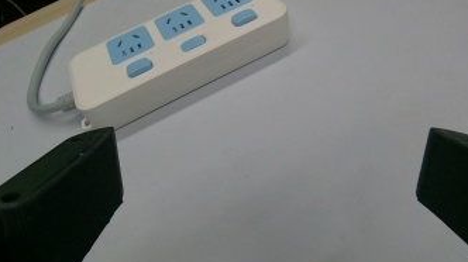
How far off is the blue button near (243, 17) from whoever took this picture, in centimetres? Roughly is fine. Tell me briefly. The estimated depth of the blue button near (243, 17) from the camera is 22 cm.
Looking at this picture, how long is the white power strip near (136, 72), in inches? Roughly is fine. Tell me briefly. In real life, the white power strip near (136, 72) is about 6 in long.
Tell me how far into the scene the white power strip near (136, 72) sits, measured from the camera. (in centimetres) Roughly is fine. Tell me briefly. In camera coordinates, the white power strip near (136, 72) has a depth of 21 cm.
